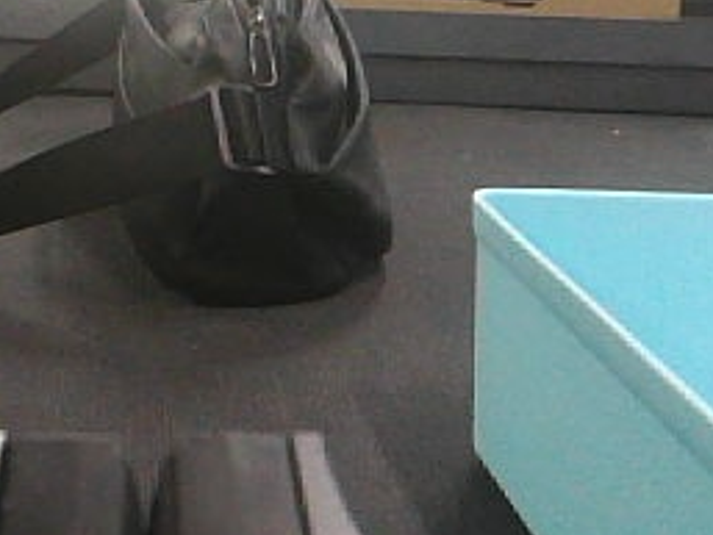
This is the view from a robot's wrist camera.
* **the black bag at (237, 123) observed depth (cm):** 59
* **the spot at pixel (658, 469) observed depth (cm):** 36
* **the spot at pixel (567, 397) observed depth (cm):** 42
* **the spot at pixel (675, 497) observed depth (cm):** 35
